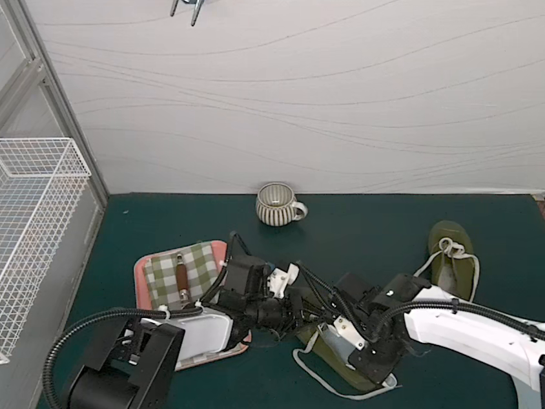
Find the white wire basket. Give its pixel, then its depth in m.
(6, 207), 0.775 m
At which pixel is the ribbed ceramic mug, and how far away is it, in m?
(276, 204), 1.134 m
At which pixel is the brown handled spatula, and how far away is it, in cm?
(181, 272), 106.2 cm
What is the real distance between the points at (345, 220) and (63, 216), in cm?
62.6
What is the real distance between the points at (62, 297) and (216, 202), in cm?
40.3
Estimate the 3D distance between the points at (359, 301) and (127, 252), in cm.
67.7
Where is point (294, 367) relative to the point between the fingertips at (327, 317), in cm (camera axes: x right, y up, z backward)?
-6.4, -10.4, -2.7
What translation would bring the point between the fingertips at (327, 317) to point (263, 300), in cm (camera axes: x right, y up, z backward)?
-11.6, 4.2, 6.8
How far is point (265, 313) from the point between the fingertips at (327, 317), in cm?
14.1
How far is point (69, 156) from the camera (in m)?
0.76
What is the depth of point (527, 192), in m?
1.27
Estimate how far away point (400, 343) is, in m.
0.64
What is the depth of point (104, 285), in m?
1.05
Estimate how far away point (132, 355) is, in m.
0.56
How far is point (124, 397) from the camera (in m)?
0.49
